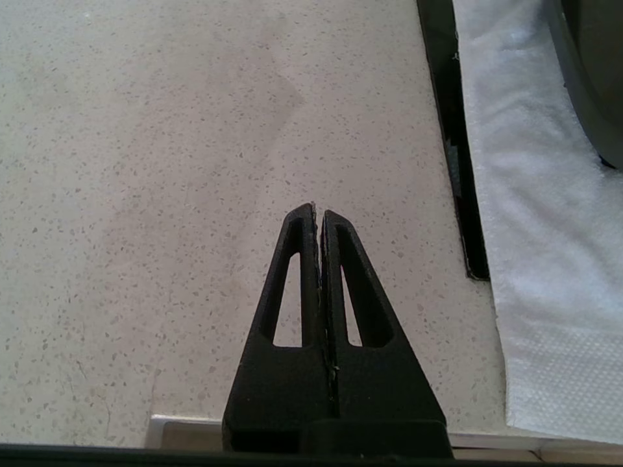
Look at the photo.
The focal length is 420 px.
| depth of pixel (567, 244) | 28 cm |
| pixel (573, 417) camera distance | 25 cm |
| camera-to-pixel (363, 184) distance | 30 cm |
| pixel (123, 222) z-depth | 27 cm |
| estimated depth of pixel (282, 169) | 30 cm |
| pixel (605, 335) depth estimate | 27 cm |
